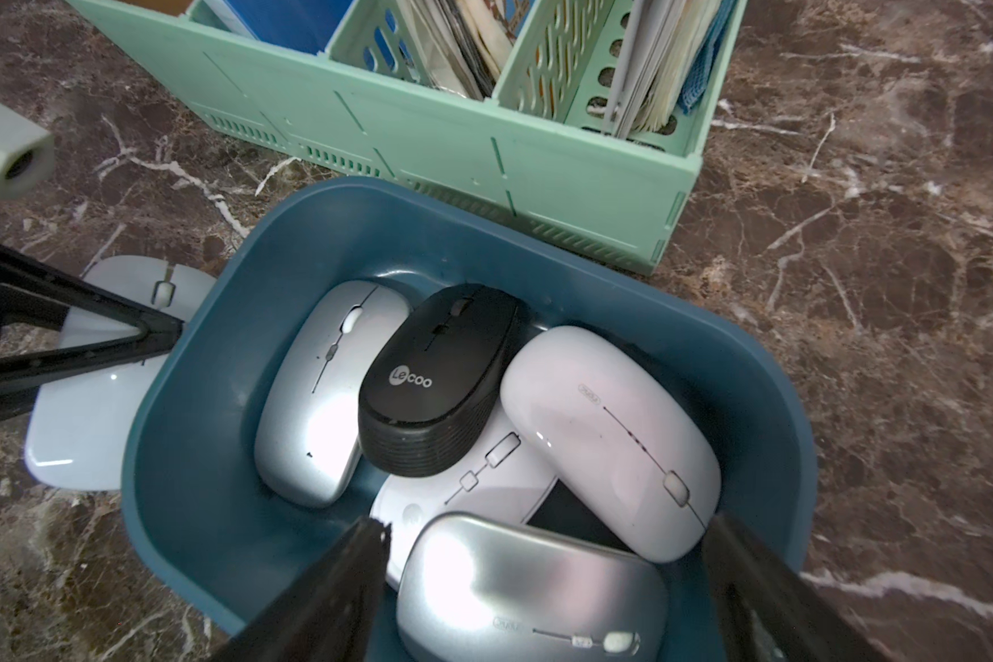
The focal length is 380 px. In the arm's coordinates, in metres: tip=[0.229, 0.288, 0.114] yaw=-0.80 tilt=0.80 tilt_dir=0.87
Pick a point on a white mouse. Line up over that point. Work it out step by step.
White mouse: pixel (626, 447)
Spot straight below the gripper: (563, 504)
Error right in the picture ≈ 0.028 m
Error up in the picture ≈ 0.023 m
Picture right, in the arm's axes = (cos(yaw), sin(yaw)) = (cos(-0.80), sin(-0.80)) = (0.697, -0.717)
Picture up, in the arm's axes = (-sin(yaw), cos(yaw)) = (0.717, 0.697)
Move = error right × picture right + error up × picture up = 0.028 × (0.697, -0.717) + 0.023 × (0.717, 0.697) = (0.036, -0.004) m
New position = tip + move = (0.229, 0.288) + (0.036, -0.004) = (0.265, 0.284) m
Distance to move = √(0.036² + (-0.004)²) = 0.036 m
Already lined up (within 0.02 m)? 0.036 ≥ 0.02, so no
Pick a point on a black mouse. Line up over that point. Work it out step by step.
Black mouse: pixel (429, 390)
Spot straight below the gripper: (563, 504)
Error right in the picture ≈ -0.054 m
Error up in the picture ≈ 0.044 m
Picture right, in the arm's axes = (cos(yaw), sin(yaw)) = (cos(-0.80), sin(-0.80)) = (0.697, -0.717)
Picture up, in the arm's axes = (-sin(yaw), cos(yaw)) = (0.717, 0.697)
Move = error right × picture right + error up × picture up = -0.054 × (0.697, -0.717) + 0.044 × (0.717, 0.697) = (-0.006, 0.069) m
New position = tip + move = (0.229, 0.288) + (-0.006, 0.069) = (0.223, 0.357) m
Distance to move = √((-0.006)² + 0.069²) = 0.069 m
Already lined up (within 0.02 m)? 0.069 ≥ 0.02, so no
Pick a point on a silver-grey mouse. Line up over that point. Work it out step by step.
Silver-grey mouse: pixel (524, 594)
Spot straight below the gripper: (563, 504)
Error right in the picture ≈ -0.014 m
Error up in the picture ≈ -0.027 m
Picture right, in the arm's axes = (cos(yaw), sin(yaw)) = (cos(-0.80), sin(-0.80)) = (0.697, -0.717)
Picture up, in the arm's axes = (-sin(yaw), cos(yaw)) = (0.717, 0.697)
Move = error right × picture right + error up × picture up = -0.014 × (0.697, -0.717) + (-0.027) × (0.717, 0.697) = (-0.029, -0.009) m
New position = tip + move = (0.229, 0.288) + (-0.029, -0.009) = (0.200, 0.279) m
Distance to move = √((-0.029)² + (-0.009)²) = 0.030 m
Already lined up (within 0.02 m)? 0.030 ≥ 0.02, so no
